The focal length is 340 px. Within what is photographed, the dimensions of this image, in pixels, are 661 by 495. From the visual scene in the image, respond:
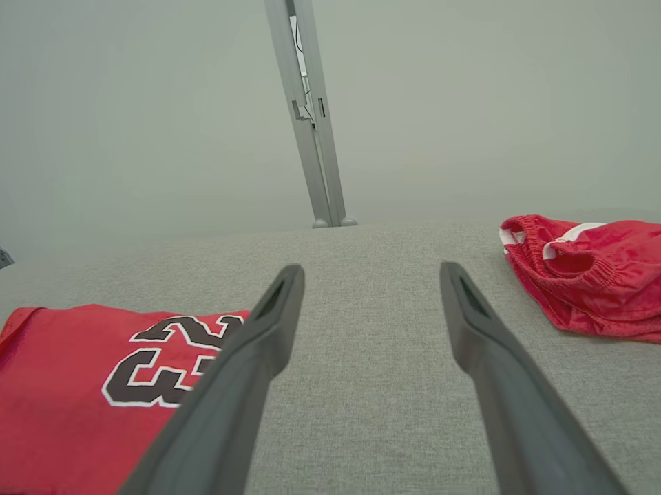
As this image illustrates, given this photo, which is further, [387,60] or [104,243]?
[104,243]

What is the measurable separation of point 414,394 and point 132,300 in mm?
324

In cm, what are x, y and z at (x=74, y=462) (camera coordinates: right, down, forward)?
(-16.4, 13.7, 22.3)

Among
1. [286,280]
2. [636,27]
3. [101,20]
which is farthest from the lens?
[101,20]

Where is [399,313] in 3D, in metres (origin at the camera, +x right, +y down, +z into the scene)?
(0.062, 0.059, 0.301)

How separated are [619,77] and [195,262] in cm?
75.6

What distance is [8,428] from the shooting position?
236 millimetres

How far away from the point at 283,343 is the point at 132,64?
0.818 m

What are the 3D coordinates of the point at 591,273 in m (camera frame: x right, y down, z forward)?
(0.183, 0.018, 0.223)

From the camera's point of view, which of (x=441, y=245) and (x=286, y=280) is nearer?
(x=286, y=280)

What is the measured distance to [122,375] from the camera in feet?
0.808

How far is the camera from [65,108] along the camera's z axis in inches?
30.53

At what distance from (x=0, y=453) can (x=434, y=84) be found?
709 mm

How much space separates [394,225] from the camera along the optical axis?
0.459 m

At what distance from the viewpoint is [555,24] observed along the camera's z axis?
525 mm

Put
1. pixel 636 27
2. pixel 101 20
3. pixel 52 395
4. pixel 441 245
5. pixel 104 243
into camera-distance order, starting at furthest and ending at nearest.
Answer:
1. pixel 104 243
2. pixel 101 20
3. pixel 636 27
4. pixel 441 245
5. pixel 52 395

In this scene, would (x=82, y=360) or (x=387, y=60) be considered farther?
(x=387, y=60)

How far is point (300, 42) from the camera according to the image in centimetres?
61.9

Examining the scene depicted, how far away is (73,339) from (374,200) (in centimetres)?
59.0

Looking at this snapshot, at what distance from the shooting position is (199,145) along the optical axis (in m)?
0.763

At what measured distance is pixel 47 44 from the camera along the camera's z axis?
0.704 m

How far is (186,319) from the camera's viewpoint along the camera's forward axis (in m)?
0.296

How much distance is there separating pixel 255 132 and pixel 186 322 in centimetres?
53.1
